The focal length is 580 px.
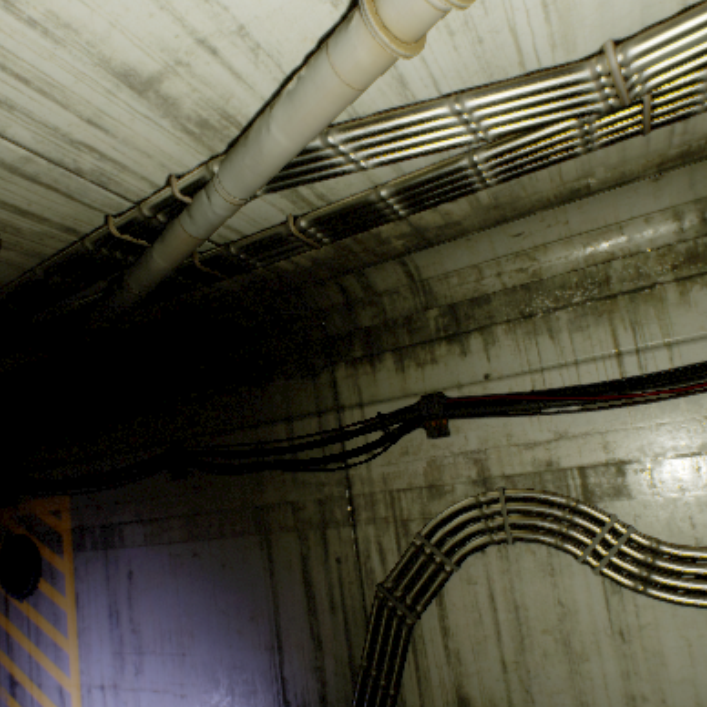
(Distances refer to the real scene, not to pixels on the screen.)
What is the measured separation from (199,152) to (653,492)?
397 centimetres

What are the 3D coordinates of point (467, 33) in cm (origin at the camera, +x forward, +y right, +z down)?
(277, 49, -141)

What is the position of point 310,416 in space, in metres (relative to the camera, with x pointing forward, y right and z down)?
(5.79, -0.45, 0.65)

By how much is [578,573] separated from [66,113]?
462cm

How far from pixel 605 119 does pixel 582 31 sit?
2.29 ft

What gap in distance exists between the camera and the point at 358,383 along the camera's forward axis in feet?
18.5

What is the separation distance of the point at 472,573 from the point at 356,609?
46.0 inches

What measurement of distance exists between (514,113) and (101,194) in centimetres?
237

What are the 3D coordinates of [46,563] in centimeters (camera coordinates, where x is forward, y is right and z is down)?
(705, -399, 274)

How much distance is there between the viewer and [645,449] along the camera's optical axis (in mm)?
4574

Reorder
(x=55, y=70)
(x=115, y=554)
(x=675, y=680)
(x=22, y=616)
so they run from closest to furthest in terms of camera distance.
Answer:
(x=55, y=70) < (x=675, y=680) < (x=115, y=554) < (x=22, y=616)

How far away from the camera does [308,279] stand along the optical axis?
5.39m

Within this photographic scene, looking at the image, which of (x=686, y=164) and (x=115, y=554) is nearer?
(x=686, y=164)

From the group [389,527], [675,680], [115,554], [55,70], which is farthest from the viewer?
[115,554]

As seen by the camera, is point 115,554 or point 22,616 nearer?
point 115,554

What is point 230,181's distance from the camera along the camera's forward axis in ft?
10.3

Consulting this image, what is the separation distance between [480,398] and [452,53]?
286 cm

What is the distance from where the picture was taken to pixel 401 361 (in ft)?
18.0

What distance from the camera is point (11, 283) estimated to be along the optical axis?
4.28 meters

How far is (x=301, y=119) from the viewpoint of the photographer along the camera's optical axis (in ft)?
8.89

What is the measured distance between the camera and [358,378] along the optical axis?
564cm

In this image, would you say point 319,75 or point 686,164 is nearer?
point 319,75

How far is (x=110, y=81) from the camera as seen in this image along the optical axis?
262 cm
